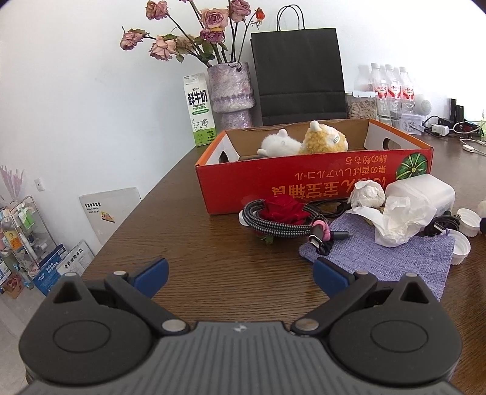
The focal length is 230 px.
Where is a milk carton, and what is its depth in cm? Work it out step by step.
Location: (199, 109)
Opposite edges: (188, 111), (211, 107)
Apparent span = sqrt((211 - 188)^2 + (111 - 107)^2) = 23 px
Real span ≈ 7.1 cm
Depth = focal length * real span / apparent span = 230 * 7.1 / 23 = 71.0 cm
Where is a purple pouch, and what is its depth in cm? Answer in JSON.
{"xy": [395, 258], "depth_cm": 17.5}
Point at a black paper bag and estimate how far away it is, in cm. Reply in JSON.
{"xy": [299, 76], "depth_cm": 56.6}
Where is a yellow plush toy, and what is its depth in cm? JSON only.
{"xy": [322, 140], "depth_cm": 24.9}
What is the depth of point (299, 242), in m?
0.232
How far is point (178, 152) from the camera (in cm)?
84.0
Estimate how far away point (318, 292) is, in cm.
17.1
